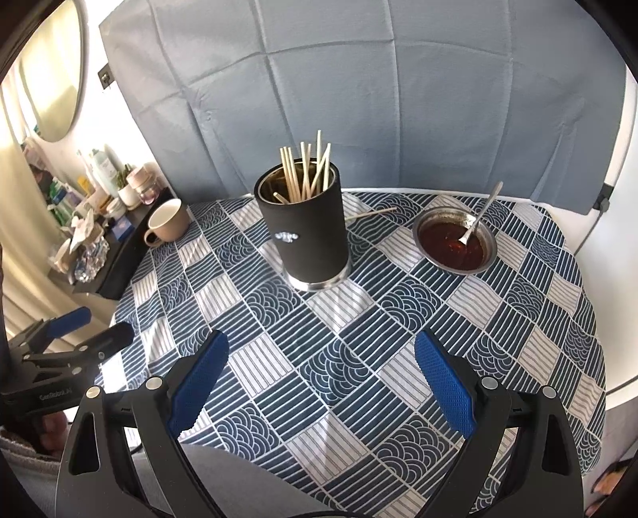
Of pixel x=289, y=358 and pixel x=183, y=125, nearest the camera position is pixel x=289, y=358.
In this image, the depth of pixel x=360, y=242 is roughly forty-two centimetres.
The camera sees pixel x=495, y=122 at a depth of thirty centimetres.
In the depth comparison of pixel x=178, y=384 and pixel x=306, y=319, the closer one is pixel x=178, y=384.
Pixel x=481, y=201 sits forty-three centimetres from the camera.
